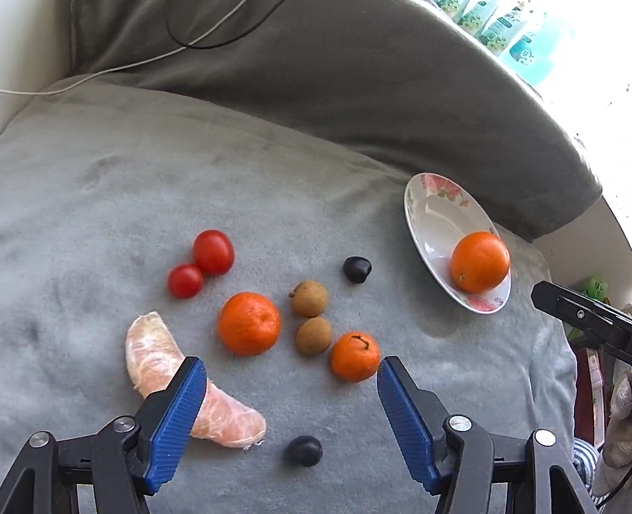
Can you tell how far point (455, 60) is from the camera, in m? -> Roughly 0.27 m
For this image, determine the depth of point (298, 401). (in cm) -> Roughly 20 cm
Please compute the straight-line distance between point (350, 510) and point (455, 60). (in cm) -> Roughly 43 cm
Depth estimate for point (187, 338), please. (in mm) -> Roughly 189 mm
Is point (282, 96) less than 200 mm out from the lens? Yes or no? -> No
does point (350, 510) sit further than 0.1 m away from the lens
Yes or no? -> Yes
